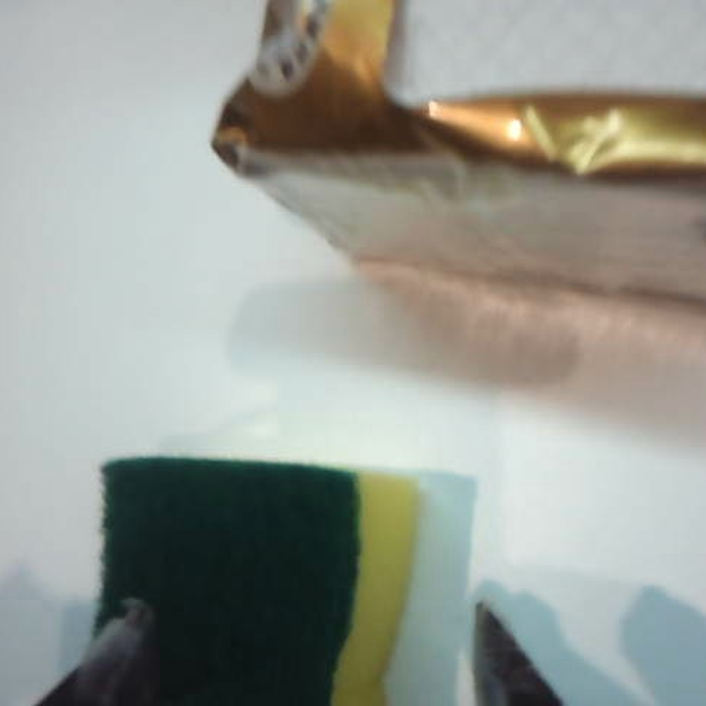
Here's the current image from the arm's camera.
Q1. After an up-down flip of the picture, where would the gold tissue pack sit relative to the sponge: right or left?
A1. Right.

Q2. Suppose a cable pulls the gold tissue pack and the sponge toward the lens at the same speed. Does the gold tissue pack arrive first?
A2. Yes.

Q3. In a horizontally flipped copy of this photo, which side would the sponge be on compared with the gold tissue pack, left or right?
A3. Right.

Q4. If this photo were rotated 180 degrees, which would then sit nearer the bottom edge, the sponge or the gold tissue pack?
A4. The gold tissue pack.

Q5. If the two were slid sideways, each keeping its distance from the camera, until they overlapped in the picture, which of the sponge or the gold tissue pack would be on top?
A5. The gold tissue pack.

